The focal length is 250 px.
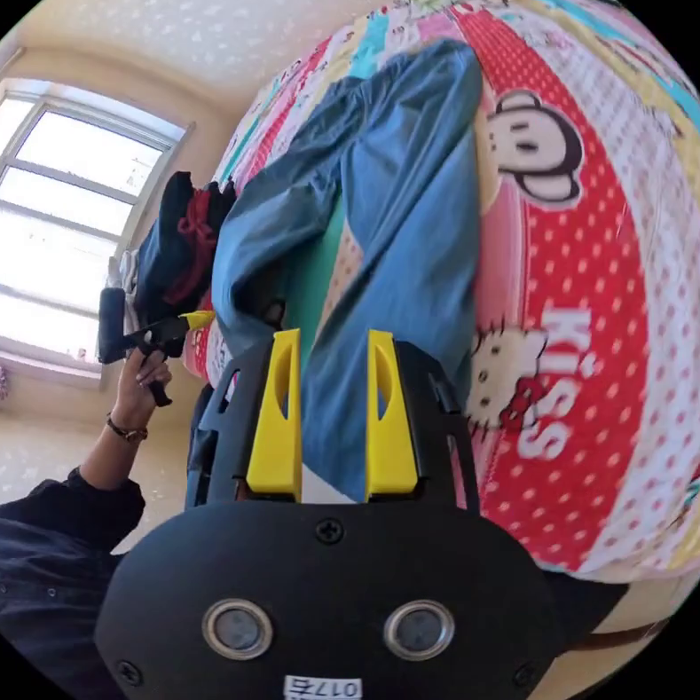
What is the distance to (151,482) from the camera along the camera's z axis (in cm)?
88.1

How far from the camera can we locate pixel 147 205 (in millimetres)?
1110

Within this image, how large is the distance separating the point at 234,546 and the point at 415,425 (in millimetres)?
60

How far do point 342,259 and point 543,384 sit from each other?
0.842 feet

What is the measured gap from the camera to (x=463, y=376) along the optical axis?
18.7 cm

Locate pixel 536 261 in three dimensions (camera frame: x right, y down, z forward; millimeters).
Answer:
(156, -71, 166)

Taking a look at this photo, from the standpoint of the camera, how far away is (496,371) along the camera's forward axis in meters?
0.173

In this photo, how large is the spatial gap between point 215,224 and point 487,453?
705mm

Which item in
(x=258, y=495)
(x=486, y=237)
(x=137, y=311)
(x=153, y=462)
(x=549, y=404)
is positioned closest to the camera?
(x=258, y=495)

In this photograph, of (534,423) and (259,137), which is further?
(259,137)

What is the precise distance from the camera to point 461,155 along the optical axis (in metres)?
0.208

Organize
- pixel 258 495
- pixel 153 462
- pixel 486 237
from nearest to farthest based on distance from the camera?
pixel 258 495, pixel 486 237, pixel 153 462

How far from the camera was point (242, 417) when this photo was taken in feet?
0.242

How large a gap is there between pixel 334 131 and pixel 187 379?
1.664 m

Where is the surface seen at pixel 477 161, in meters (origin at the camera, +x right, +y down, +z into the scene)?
(0.148, -0.207, 0.210)

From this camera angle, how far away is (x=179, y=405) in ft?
4.755

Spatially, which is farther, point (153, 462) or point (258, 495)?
point (153, 462)

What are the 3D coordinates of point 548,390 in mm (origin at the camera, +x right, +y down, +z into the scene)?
(143, 30, 145)

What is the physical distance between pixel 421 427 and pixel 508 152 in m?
0.301

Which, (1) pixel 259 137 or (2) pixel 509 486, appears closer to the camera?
(2) pixel 509 486

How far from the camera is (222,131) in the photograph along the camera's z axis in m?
1.265

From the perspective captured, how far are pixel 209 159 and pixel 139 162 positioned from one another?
0.583m

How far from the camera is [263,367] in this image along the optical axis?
0.092m
